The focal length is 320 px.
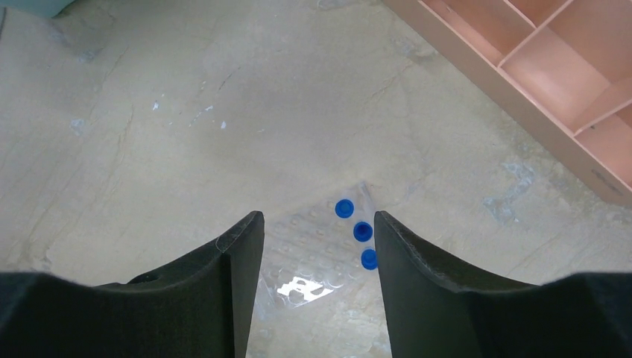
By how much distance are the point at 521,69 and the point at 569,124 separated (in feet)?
0.194

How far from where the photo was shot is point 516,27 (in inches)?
9.45

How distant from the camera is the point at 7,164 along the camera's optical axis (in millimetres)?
329

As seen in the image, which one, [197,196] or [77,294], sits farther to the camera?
[197,196]

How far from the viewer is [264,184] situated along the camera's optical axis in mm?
310

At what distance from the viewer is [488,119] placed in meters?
0.293

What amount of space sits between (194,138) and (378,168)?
17.9 cm

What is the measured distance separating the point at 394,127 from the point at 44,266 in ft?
1.251

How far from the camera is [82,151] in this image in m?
0.322

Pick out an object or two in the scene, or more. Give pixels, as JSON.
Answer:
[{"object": "clear plastic tube rack", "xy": [309, 256]}]

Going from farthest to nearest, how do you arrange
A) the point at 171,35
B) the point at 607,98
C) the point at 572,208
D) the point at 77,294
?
the point at 171,35, the point at 572,208, the point at 607,98, the point at 77,294

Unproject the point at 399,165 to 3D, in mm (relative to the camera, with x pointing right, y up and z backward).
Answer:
(71, 17, -300)

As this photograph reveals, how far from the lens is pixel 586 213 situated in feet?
0.951

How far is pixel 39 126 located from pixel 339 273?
335 mm

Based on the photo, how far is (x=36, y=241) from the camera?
33.0 centimetres

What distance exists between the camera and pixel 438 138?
29.7 centimetres

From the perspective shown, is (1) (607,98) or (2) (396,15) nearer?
(1) (607,98)

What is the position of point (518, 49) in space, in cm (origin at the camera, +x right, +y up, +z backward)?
(14.7, 10.1, -23.9)
